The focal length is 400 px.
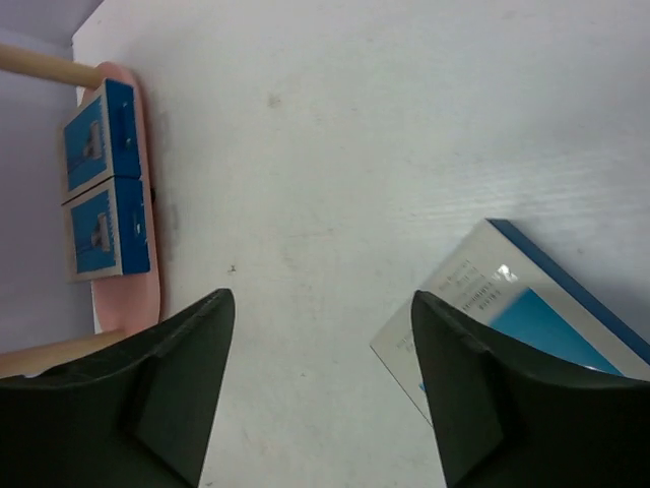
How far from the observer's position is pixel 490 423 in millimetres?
79

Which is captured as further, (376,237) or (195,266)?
(195,266)

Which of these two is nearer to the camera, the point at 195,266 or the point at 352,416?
the point at 352,416

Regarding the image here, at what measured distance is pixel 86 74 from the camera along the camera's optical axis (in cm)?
52.5

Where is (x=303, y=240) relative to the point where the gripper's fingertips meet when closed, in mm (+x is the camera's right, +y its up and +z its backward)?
(-14, 21, -198)

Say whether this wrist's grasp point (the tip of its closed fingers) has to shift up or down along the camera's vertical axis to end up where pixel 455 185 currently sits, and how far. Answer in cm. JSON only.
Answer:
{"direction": "up", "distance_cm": 5.5}

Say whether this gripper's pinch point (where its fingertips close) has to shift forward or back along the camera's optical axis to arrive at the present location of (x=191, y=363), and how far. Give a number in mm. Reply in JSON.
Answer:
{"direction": "back", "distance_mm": 42}

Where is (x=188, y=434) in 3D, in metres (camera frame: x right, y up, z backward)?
(-0.036, -0.051, -0.105)

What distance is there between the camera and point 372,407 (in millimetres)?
306

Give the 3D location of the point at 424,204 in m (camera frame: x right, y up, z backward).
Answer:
(0.069, 0.026, -0.272)

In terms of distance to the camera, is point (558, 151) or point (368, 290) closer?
point (558, 151)

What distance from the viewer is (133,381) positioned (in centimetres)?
7.6

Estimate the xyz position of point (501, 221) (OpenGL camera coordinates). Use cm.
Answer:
(10.2, 1.2, -22.8)

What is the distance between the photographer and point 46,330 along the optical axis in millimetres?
654

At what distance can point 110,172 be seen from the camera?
45.5 centimetres

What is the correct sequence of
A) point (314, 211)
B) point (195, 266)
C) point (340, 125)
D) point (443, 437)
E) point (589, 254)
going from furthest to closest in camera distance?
point (195, 266) > point (314, 211) > point (340, 125) > point (589, 254) > point (443, 437)

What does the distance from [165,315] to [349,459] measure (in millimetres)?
305

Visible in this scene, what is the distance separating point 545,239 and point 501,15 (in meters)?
0.135

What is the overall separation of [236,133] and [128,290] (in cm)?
26.3

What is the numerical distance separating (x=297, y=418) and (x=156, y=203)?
0.324 meters

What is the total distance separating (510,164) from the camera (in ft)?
0.770

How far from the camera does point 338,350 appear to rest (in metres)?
0.325

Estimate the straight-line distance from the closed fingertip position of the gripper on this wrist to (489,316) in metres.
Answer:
0.112

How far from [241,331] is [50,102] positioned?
58.1 cm

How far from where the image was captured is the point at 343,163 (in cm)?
31.5

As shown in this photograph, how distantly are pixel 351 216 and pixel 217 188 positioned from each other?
0.594 feet

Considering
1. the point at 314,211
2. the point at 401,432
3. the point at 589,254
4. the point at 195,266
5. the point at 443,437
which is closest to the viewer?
the point at 443,437
